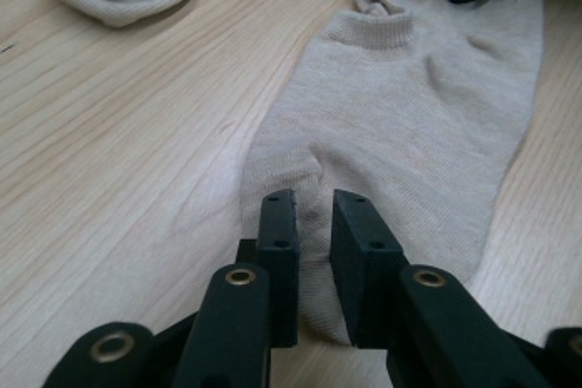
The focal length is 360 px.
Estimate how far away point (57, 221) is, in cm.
11.6
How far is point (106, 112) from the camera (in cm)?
13.4
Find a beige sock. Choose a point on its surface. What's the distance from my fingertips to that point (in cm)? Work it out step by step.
Where the fingertips would meet: at (308, 225), depth ≈ 11.4 cm
Beige sock: at (393, 124), depth ≈ 13.1 cm
Ahead = object depth - fingertip depth = 13.1 - 11.4 = 1.7 cm
Right of the fingertips ≈ 3.2 cm
Down from the fingertips ≈ -3.5 cm
Total distance = sqrt(ahead^2 + right^2 + down^2) = sqrt(1.7^2 + 3.2^2 + (-3.5)^2) = 5.0 cm
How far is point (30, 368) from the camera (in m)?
0.098
